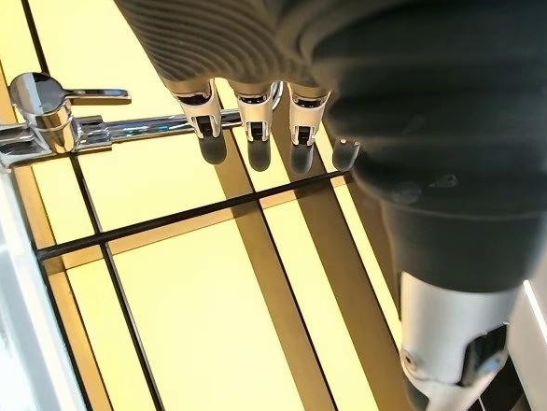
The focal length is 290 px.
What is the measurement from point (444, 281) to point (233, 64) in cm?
7.5

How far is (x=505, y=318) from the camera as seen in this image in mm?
60

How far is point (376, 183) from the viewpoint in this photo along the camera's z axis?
0.060 meters

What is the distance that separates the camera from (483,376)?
0.066 meters

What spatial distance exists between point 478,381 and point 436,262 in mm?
35

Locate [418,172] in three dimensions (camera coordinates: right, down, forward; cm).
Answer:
(2.7, -0.6, 5.4)

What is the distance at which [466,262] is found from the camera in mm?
55

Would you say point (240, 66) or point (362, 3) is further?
point (240, 66)

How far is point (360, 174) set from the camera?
0.065 metres

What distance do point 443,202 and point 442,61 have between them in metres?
0.023

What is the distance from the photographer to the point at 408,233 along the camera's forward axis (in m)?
0.060

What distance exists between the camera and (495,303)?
0.187ft

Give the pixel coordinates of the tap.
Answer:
(53,117)

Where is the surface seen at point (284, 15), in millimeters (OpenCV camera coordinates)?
(2, -39, 63)

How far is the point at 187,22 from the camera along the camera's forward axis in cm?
7.1

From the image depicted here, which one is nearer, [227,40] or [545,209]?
[545,209]
